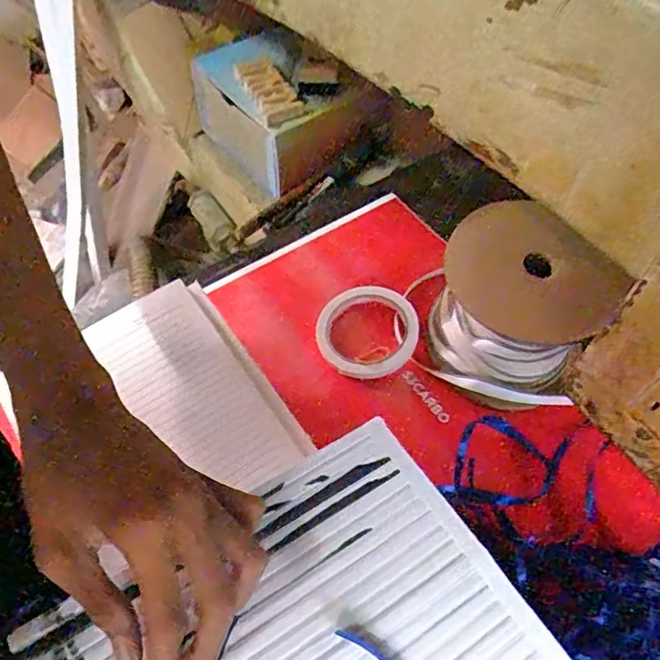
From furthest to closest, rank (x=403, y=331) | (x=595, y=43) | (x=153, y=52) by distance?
(x=153, y=52), (x=403, y=331), (x=595, y=43)

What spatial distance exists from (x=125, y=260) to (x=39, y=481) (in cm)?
79.7

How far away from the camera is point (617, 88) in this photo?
0.329 m

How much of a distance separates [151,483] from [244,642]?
0.093m

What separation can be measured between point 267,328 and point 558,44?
332mm

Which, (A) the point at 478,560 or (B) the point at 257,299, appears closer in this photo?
(A) the point at 478,560

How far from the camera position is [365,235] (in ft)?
2.057

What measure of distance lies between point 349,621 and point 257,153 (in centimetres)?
75.3

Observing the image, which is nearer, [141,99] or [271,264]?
[271,264]

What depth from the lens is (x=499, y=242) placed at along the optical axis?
55.7cm

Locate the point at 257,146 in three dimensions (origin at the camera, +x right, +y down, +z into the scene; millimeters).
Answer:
(-111, -274, 869)

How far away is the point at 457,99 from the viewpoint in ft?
1.381

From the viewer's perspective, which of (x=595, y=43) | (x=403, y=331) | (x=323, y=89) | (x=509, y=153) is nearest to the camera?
(x=595, y=43)

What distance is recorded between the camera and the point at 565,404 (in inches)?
19.05

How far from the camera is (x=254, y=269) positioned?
0.596 m

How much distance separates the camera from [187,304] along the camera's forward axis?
0.445 meters

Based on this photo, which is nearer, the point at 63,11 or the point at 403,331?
the point at 403,331

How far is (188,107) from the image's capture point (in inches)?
38.84

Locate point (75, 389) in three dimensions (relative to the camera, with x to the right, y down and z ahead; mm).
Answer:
(-138, 33, 288)

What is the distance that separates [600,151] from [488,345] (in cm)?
17.0

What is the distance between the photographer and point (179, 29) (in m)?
0.926

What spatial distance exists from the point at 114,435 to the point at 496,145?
32.5 centimetres

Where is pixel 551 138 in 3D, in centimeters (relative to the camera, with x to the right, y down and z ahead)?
(14.3, -12.1, 37.7)
